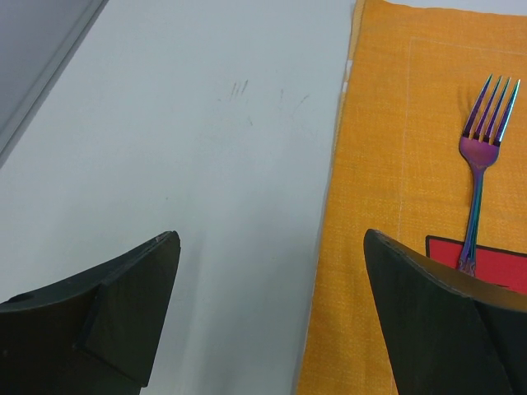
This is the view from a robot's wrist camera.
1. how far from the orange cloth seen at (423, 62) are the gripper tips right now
around 22.6 cm
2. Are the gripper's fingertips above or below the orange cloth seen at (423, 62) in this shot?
below
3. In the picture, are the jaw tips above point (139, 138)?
no
